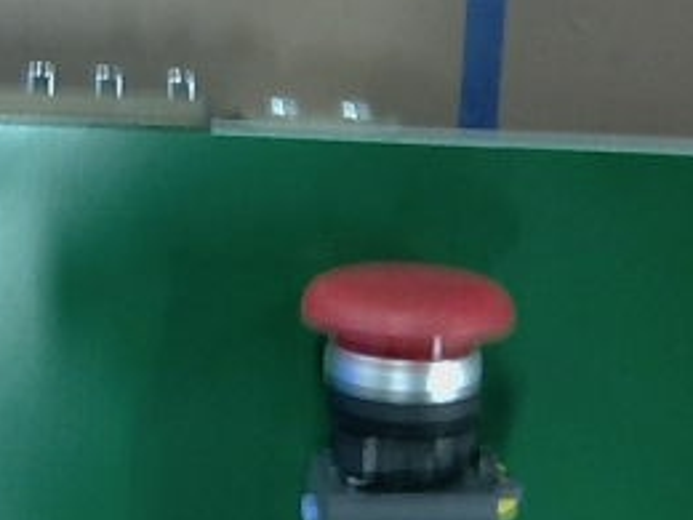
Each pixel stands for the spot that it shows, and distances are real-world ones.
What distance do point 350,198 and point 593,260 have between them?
5.1cm

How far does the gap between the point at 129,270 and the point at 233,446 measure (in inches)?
1.68

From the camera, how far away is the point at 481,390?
26.3 cm

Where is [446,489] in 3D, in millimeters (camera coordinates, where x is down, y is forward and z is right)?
(45, 250, 19)

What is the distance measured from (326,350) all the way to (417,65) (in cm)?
9.8

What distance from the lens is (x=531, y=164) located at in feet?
0.84

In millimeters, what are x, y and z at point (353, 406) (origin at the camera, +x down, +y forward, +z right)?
(29, 249, 1)

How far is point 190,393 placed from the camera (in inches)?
10.01

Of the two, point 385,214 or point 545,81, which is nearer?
point 385,214

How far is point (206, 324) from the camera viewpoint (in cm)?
25.3

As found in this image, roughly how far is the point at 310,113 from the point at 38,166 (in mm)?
94

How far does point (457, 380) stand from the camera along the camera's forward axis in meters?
0.25

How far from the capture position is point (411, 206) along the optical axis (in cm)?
25.6

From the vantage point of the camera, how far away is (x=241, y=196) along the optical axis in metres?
0.25

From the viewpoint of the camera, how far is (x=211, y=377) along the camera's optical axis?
0.835 feet

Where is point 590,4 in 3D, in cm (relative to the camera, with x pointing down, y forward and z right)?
(-6.5, 32.5, 6.1)

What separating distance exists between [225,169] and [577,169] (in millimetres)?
71

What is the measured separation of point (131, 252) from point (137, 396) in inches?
1.19

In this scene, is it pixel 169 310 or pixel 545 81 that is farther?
pixel 545 81

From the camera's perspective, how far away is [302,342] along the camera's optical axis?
0.841ft

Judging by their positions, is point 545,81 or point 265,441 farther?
point 545,81
